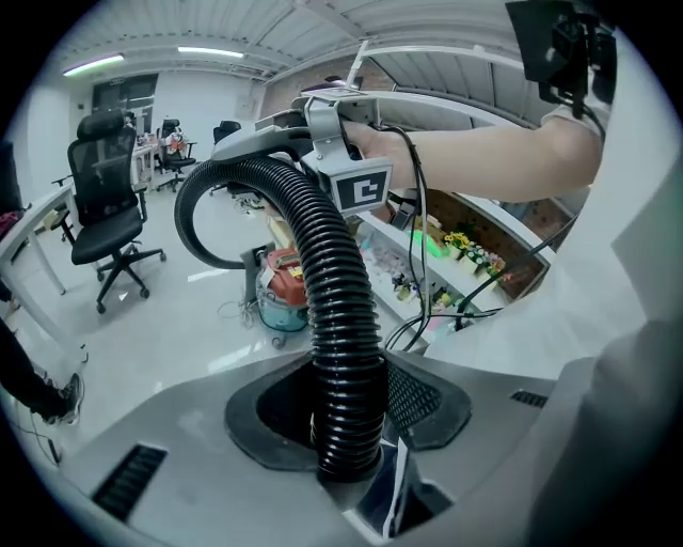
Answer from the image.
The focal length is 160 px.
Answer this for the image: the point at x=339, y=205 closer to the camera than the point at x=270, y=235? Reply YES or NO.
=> YES
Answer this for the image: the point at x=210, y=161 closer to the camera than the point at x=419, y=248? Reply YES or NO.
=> YES
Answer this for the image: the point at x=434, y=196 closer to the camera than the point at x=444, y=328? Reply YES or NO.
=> NO
